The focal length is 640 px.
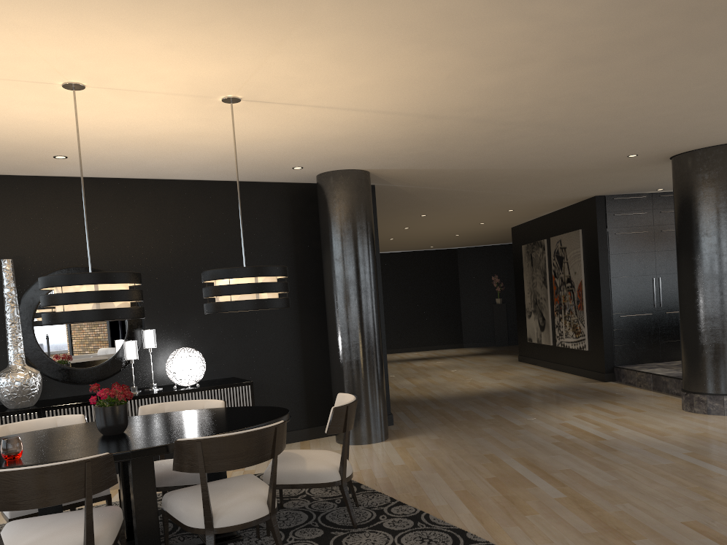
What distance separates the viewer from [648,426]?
624 cm

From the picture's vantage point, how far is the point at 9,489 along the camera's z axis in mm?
2724

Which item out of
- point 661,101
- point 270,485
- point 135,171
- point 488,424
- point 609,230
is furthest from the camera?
point 609,230

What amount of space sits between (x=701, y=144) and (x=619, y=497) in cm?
397

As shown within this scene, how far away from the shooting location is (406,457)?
18.6 ft

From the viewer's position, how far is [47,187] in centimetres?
579

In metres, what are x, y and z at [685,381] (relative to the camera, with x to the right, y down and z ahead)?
(3.47, 1.18, 6.87)

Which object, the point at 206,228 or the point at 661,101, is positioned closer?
the point at 661,101

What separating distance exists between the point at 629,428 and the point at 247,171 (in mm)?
4456

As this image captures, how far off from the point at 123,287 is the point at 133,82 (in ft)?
3.78

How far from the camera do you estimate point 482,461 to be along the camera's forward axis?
5.35 meters

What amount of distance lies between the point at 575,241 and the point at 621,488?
631 cm

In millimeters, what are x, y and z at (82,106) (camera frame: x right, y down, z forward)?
(-1716, -1011, 4058)

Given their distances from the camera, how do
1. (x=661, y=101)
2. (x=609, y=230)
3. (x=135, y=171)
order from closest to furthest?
1. (x=661, y=101)
2. (x=135, y=171)
3. (x=609, y=230)

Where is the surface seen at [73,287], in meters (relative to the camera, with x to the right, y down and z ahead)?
(-1.55, 0.08, 3.46)

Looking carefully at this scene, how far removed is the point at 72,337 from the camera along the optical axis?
5757 mm

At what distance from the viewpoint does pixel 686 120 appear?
5.50 m

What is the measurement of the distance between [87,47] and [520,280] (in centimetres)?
1067

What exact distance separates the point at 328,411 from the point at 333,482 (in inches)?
119

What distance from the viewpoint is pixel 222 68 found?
3.62 meters

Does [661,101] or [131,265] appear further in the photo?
[131,265]

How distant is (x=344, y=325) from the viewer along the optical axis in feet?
21.0

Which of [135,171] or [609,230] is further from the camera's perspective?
[609,230]
